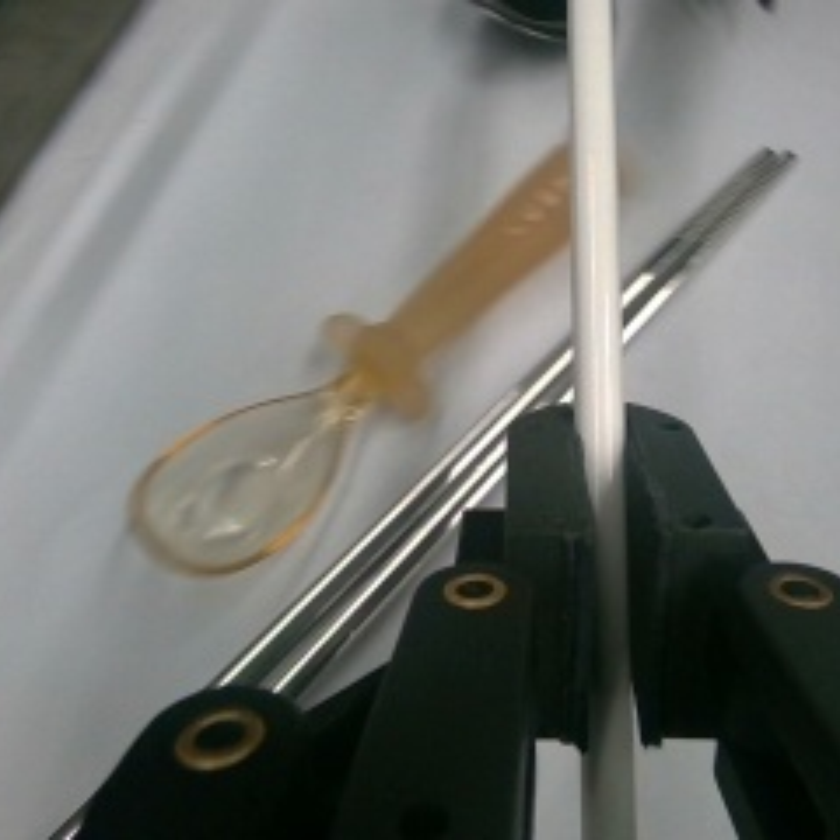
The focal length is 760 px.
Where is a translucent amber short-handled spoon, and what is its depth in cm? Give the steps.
Location: (232, 488)
Edges: (331, 318), (407, 414)
Apparent size = sqrt((407 - 331)**2 + (414 - 318)**2) = 122 px
Actual size ~ 2.5 cm
Depth = focal length * actual size / apparent size = 760 * 2.5 / 122 = 15.6 cm
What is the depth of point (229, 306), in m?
0.165
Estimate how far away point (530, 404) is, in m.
0.163
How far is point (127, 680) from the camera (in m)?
0.135
